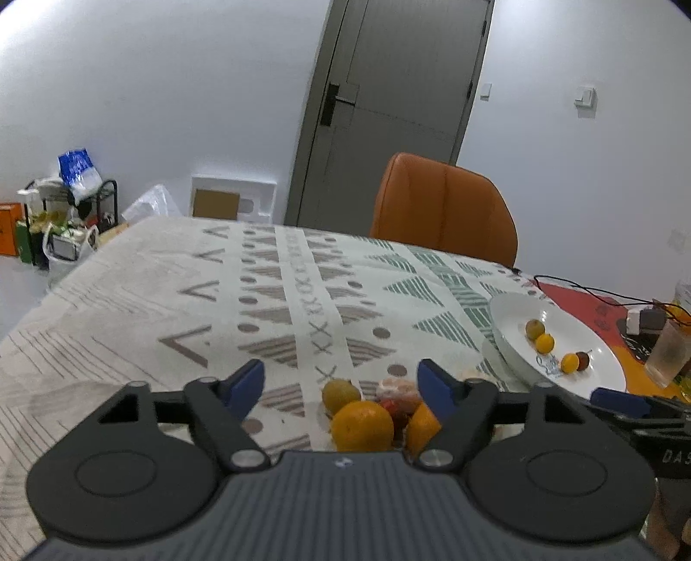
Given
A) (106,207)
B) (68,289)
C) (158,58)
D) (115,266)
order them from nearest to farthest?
(68,289), (115,266), (158,58), (106,207)

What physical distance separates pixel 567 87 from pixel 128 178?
2.17 metres

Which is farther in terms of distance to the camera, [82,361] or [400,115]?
[400,115]

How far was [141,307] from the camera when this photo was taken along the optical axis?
25.7 centimetres

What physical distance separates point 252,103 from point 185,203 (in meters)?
0.65

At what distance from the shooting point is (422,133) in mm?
1597

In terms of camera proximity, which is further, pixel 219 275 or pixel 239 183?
pixel 239 183

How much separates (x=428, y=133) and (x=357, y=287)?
1560 millimetres

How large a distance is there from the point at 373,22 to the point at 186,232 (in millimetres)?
1589

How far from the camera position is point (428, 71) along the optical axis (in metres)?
1.42

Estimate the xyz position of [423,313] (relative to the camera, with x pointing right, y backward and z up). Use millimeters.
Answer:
(92, -360, -29)

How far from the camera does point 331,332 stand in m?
0.29

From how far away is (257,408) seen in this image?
0.681 feet

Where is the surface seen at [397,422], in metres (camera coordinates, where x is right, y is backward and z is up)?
(0.037, -0.205, -0.092)

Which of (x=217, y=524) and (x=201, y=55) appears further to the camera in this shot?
(x=201, y=55)

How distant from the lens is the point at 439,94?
149.3cm

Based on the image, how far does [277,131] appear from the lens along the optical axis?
4.868 feet

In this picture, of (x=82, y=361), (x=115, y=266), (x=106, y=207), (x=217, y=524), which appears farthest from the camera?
(x=106, y=207)

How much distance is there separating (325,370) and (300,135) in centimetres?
153.5

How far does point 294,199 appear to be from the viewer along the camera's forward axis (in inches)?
65.92

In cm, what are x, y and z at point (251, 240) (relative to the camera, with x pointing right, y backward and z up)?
(-13.1, -44.4, 6.8)

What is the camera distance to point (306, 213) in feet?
5.66

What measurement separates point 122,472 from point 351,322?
27.0cm
